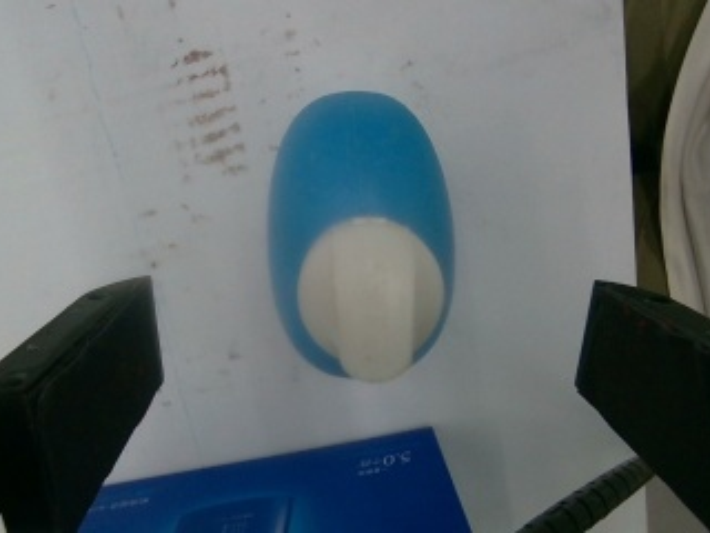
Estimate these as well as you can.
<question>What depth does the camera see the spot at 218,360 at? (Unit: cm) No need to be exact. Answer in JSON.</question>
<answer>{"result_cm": 30}</answer>
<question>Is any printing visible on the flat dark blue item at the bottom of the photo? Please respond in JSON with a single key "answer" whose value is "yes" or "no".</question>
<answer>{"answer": "yes"}</answer>
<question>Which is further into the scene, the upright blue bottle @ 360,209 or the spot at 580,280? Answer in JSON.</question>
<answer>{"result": "spot at 580,280"}</answer>
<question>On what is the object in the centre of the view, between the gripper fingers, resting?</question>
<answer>It is resting on a white surface.</answer>
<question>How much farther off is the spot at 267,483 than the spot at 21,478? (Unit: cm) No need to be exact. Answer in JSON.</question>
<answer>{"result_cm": 23}</answer>
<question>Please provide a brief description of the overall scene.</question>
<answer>A blue bottle-like container with a white top is seen from above on a white surface that bears some brownish marks. A flat, printed dark blue item lies along the bottom edge, and a black ribbed object enters from the lower right. Two dark gripper fingers are visible at the left and right sides.</answer>
